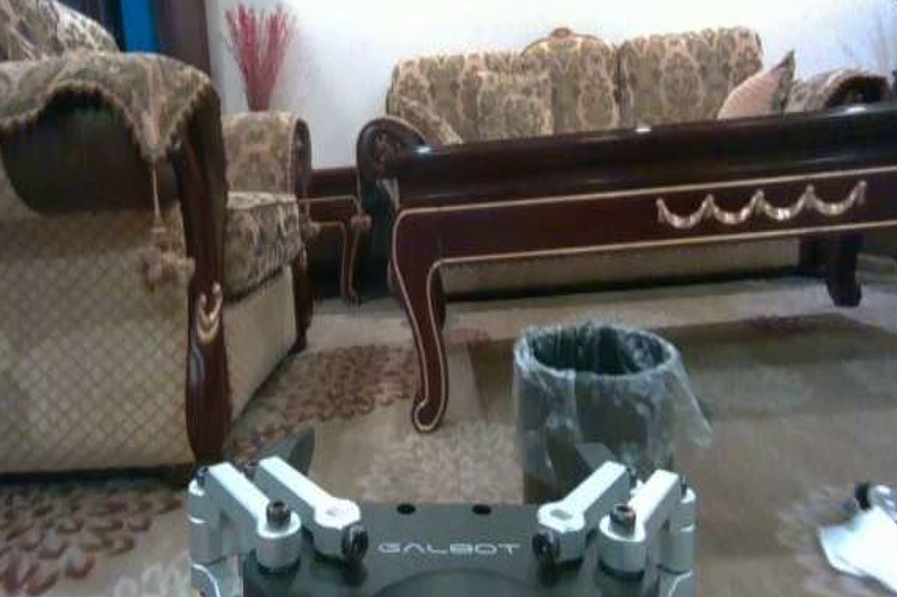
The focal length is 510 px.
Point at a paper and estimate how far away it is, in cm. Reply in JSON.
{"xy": [870, 542], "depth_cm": 72.4}
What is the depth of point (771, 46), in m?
2.961
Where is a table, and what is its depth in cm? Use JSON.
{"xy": [637, 199], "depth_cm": 114.1}
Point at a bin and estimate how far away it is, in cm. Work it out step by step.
Pixel: (597, 406)
Opposite edges: (517, 417), (694, 393)
Apparent span = sqrt((694 - 517)^2 + (417 - 393)^2) = 179 px
Real span: about 23.5 cm
Distance = focal length * real span / apparent span = 510 * 23.5 / 179 = 67.0 cm
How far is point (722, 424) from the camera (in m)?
1.128
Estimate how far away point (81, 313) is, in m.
1.036
